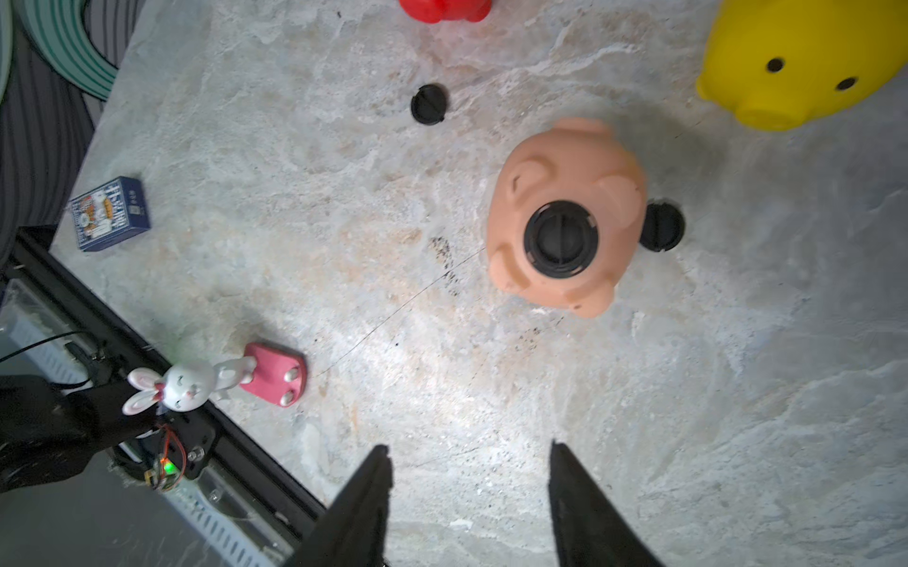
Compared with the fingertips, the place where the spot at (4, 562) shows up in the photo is lower.
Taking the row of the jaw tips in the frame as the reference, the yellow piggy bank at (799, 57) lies above it.
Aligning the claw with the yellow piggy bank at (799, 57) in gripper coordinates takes 18.4 centimeters right and 11.2 centimeters up.
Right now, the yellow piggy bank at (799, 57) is 26.0 centimeters from the gripper tips.
